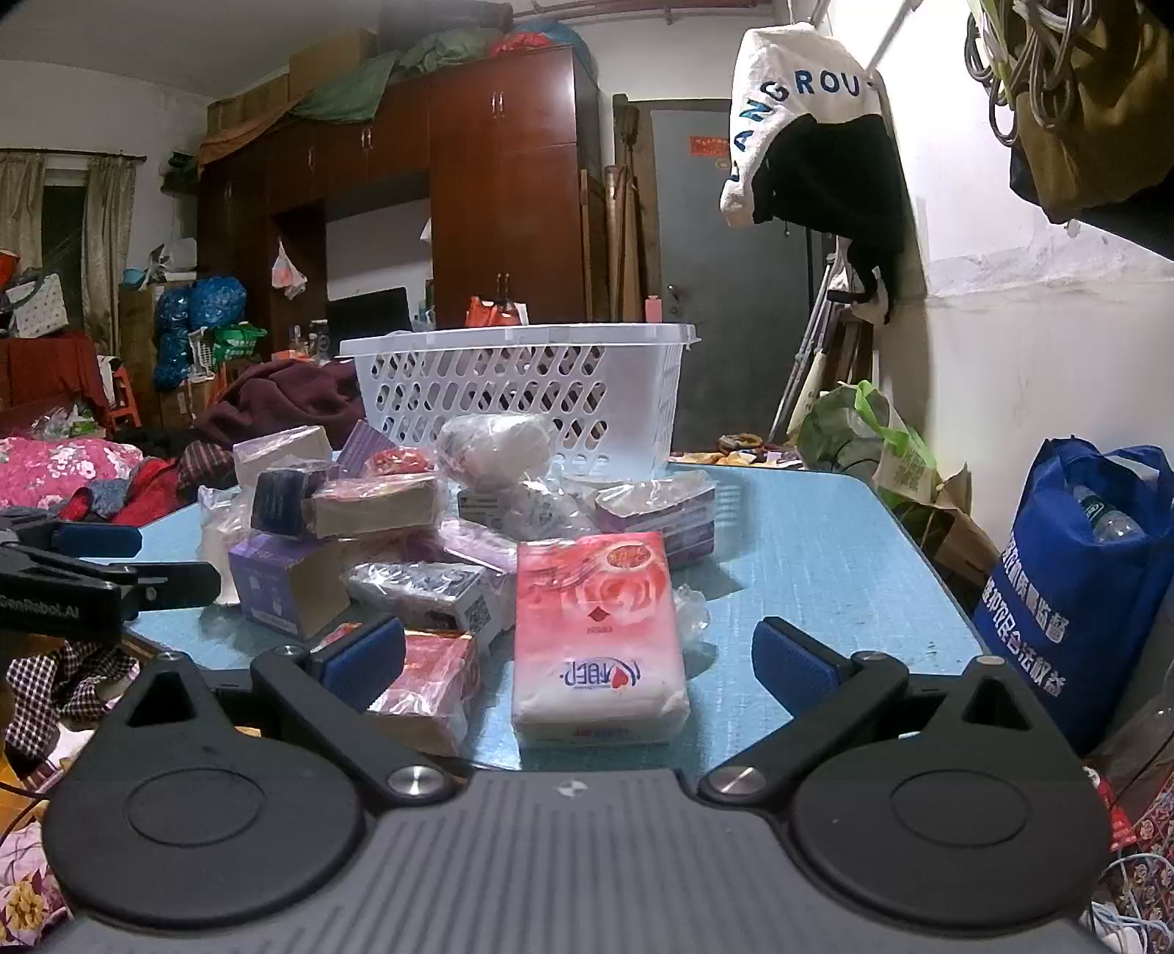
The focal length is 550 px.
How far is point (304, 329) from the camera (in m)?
3.091
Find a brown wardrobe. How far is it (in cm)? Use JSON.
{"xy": [500, 191], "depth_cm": 235.5}
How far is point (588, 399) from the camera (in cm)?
37.9
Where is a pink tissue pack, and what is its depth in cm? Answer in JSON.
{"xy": [595, 639], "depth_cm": 17.0}
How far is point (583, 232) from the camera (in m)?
2.348
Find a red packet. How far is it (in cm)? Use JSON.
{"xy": [434, 683], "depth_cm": 16.4}
